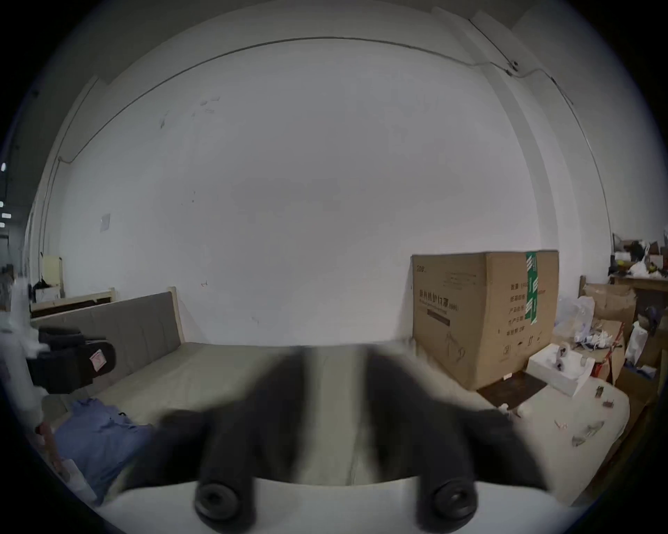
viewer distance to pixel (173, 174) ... 103.5 cm
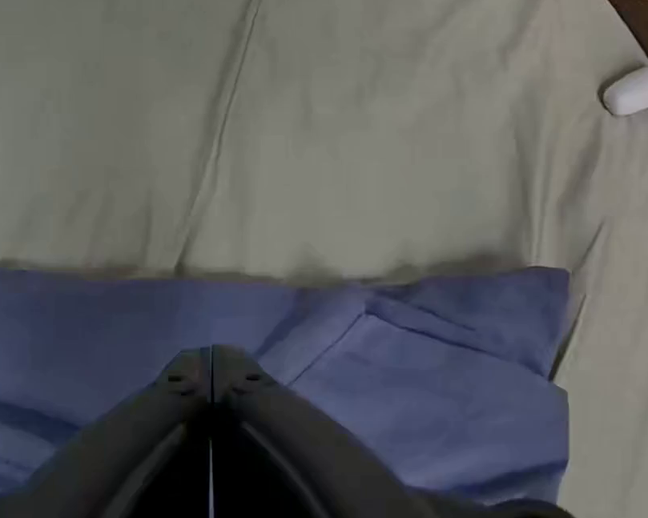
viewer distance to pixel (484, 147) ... 31.9 cm
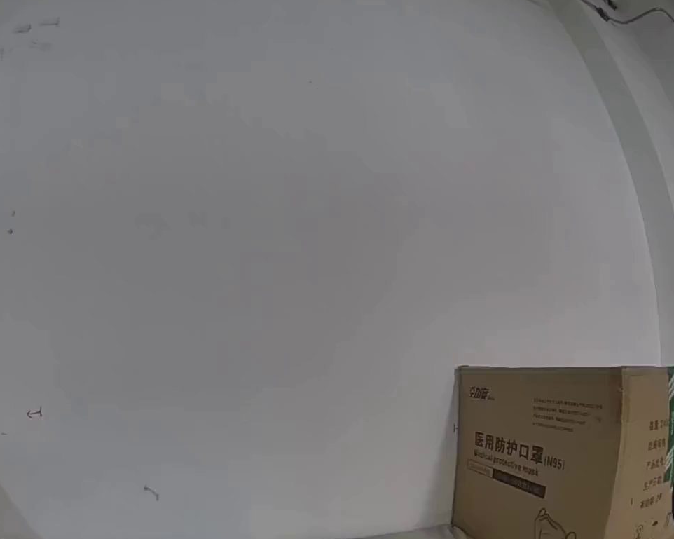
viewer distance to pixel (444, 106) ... 146.2 cm
